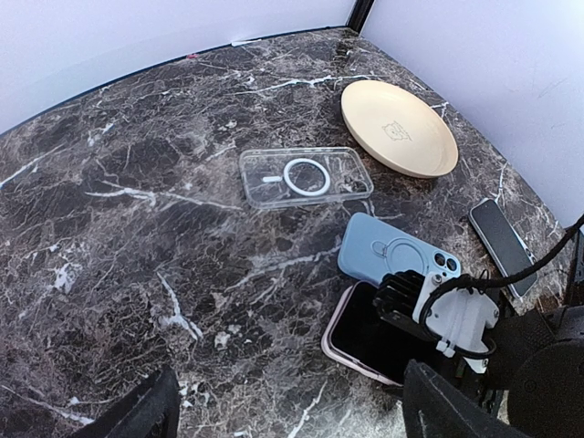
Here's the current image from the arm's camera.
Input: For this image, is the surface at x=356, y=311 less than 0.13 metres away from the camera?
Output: no
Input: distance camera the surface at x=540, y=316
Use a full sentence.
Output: The surface at x=540, y=316 has a depth from the camera of 15.8 centimetres.
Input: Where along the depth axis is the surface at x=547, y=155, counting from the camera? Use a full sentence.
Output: The camera is separated from the surface at x=547, y=155 by 49.2 centimetres.
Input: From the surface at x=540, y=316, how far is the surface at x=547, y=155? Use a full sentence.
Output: The distance separating the surface at x=540, y=316 and the surface at x=547, y=155 is roughly 54.6 centimetres.
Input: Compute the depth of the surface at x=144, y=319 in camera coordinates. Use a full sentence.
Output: The distance between the lens and the surface at x=144, y=319 is 24.1 centimetres.
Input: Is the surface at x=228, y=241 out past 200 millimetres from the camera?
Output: yes
